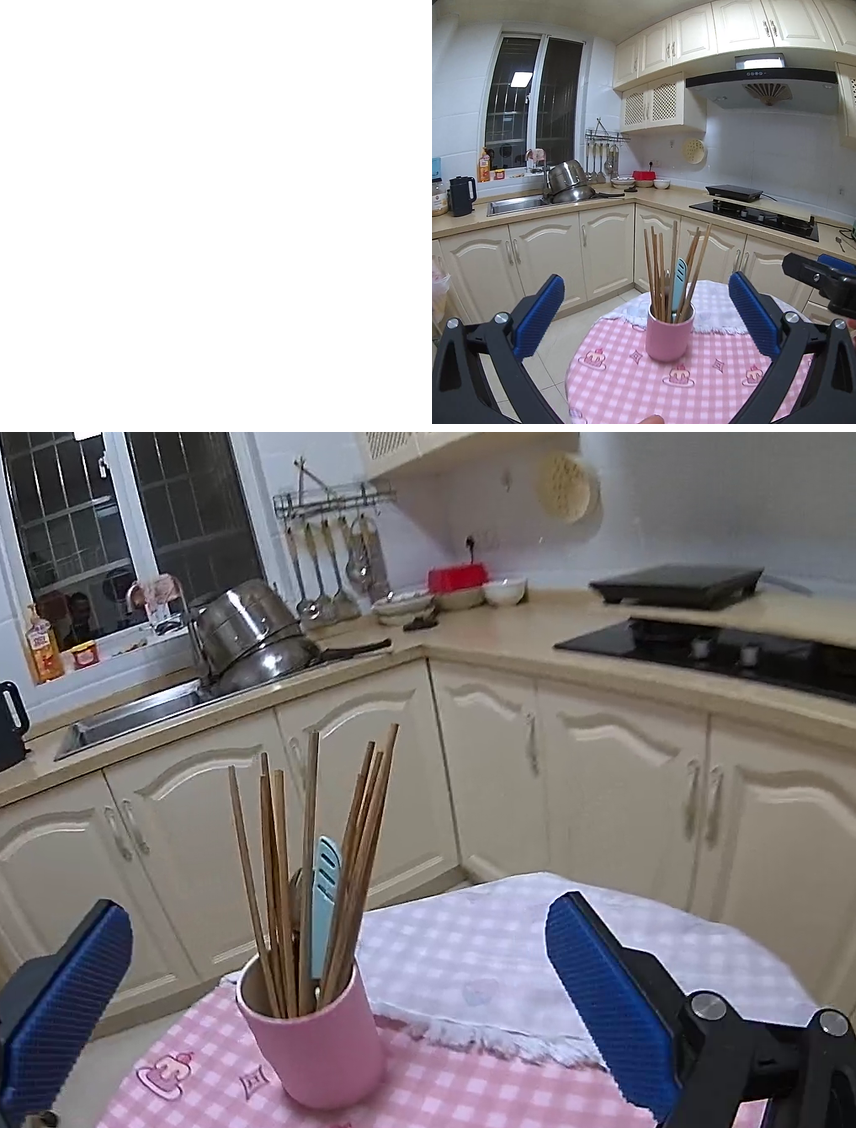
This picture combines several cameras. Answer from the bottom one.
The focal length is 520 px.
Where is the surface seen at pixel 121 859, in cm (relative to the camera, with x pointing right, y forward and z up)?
(-70.5, 105.2, -19.6)

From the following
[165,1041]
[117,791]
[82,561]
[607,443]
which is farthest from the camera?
[82,561]

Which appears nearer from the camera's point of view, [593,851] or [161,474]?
[593,851]

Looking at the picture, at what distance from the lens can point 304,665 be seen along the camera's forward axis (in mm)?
1295

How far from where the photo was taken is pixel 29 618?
1228mm

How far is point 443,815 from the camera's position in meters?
1.543

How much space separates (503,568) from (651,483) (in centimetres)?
71.8

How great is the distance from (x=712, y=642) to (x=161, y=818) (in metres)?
1.191

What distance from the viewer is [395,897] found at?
5.026 ft

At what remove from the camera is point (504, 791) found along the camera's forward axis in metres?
1.289

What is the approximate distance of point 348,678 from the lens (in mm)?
1247

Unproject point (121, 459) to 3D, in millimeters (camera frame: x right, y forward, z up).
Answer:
(-979, 1257, 1075)

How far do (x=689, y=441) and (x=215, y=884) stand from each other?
1.638 metres

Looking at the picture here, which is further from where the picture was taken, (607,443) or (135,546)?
(135,546)

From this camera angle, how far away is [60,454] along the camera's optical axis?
1.138m

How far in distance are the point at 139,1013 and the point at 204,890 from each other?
0.452 metres

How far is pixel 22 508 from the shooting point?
3.703 feet

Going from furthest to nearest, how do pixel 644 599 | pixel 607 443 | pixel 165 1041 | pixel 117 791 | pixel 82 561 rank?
pixel 82 561 > pixel 607 443 > pixel 117 791 > pixel 644 599 > pixel 165 1041

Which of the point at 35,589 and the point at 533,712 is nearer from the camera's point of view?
the point at 533,712

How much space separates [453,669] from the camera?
50.14 inches

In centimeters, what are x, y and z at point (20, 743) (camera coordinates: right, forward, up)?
(-105.1, 104.9, 8.4)

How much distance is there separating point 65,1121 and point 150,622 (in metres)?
1.470

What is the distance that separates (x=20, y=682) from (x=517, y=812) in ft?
4.981
